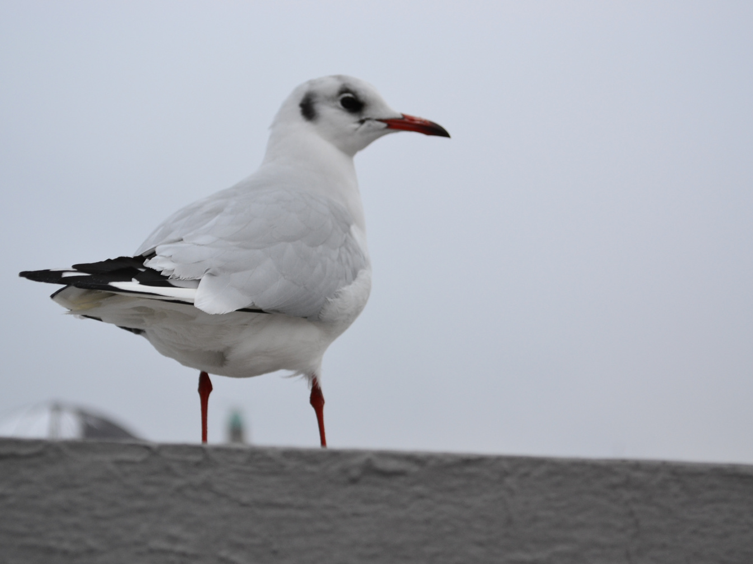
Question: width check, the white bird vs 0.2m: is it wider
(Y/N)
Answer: N

